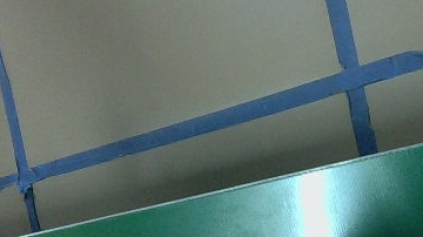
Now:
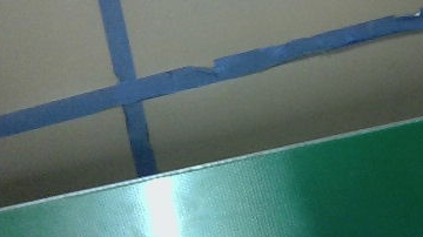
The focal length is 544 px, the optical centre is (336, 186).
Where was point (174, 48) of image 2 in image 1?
[394, 35]
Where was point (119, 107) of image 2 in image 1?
[343, 92]
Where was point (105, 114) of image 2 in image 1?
[330, 99]
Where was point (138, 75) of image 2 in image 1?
[361, 63]
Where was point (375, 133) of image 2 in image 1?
out of view
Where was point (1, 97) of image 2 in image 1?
[239, 89]
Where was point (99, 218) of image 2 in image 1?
[357, 187]
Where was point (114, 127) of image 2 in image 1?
[338, 111]
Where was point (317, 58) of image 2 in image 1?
out of view
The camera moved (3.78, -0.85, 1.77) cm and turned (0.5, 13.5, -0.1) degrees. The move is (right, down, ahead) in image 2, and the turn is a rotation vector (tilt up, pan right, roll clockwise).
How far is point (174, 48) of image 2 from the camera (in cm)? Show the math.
In image 1: (394, 35)
Lens distortion: small
With the camera's turn undone = (394, 35) rotated by (-0.5, -13.5, 0.1) degrees = (265, 40)
Disparity in x = 265 - 174 = 91 px
Pixels from centre = 265 - 336 = -71 px
Depth = (focal length × move right - pixels from centre × move ahead) / disparity = (544 × 3.78 - (-71) × 1.77) / 91 = (2056.32 - (-125.67)) / 91 = 2181.99 / 91 = 24.0 cm
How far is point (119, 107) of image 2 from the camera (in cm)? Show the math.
In image 1: (343, 92)
Lens distortion: small
With the camera's turn undone = (343, 92) rotated by (-0.5, -13.5, 0.1) degrees = (213, 94)
Disparity in x = 213 - 119 = 94 px
Pixels from centre = 213 - 336 = -123 px
Depth = (focal length × move right - pixels from centre × move ahead) / disparity = (544 × 3.78 - (-123) × 1.77) / 94 = (2056.32 - (-217.71)) / 94 = 2274.03 / 94 = 24.2 cm
